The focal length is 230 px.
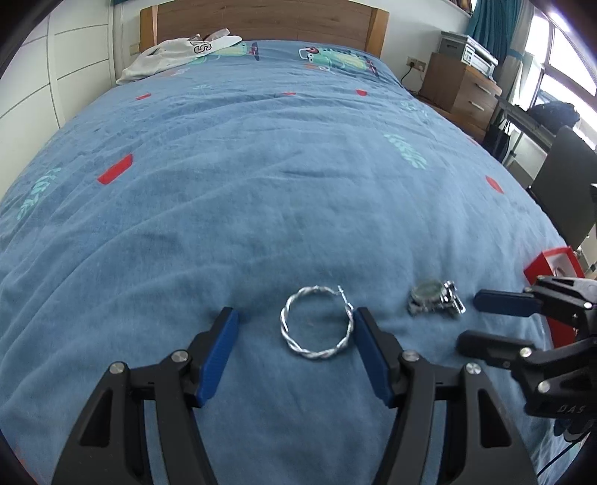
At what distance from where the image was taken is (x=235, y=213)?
0.14 meters

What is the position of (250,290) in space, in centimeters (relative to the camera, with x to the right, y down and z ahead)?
(-2.3, 2.1, 11.5)

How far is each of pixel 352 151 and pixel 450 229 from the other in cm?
12.9

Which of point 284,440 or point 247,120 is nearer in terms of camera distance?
point 284,440

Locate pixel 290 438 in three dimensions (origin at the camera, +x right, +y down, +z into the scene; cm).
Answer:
(-0.2, 8.2, 7.5)

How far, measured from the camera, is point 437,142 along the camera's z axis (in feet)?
1.07

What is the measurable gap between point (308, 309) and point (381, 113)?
418mm

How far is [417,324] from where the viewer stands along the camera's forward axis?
0.11 metres

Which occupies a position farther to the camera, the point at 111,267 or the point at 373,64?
the point at 373,64

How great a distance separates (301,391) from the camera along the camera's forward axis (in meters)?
0.09

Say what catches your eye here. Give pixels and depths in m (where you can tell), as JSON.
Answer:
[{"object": "twisted silver hoop", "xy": [316, 322]}, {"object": "bed", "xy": [261, 178], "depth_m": 0.167}]

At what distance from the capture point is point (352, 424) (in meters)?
0.08

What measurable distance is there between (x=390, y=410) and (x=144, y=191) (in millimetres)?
216

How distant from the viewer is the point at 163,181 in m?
0.16

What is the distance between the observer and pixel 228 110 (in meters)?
0.27

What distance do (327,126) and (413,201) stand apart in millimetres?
152

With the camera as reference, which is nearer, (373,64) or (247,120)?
(247,120)

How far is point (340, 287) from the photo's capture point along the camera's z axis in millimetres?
123
